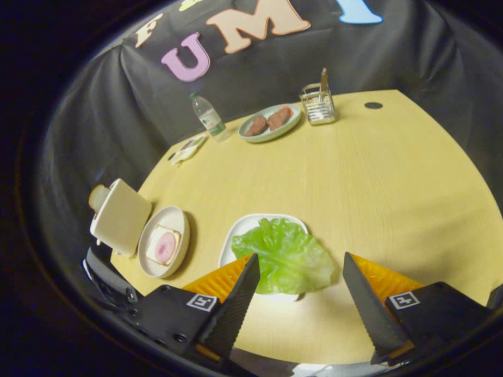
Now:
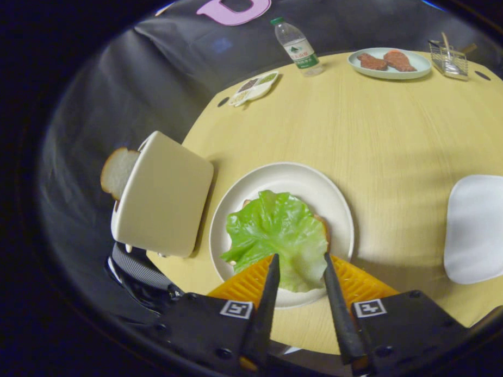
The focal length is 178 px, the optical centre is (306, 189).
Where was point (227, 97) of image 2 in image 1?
[174, 152]
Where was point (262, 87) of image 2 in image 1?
[190, 150]
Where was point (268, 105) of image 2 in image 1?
[193, 165]
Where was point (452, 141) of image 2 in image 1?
[264, 189]
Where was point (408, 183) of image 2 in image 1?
[222, 220]
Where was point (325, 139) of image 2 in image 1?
[200, 193]
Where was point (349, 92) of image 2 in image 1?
[228, 157]
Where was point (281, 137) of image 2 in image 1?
[185, 191]
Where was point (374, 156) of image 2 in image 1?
[214, 204]
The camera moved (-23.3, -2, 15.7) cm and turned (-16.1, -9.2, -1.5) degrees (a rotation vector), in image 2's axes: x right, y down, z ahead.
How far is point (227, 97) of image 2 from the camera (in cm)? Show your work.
Match in image 1: (174, 152)
Lens distortion: too large to triangulate
Depth by eye: about 56.3 cm
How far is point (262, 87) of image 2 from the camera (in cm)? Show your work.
Match in image 1: (190, 150)
Lens distortion: too large to triangulate
Depth by eye: about 42.8 cm
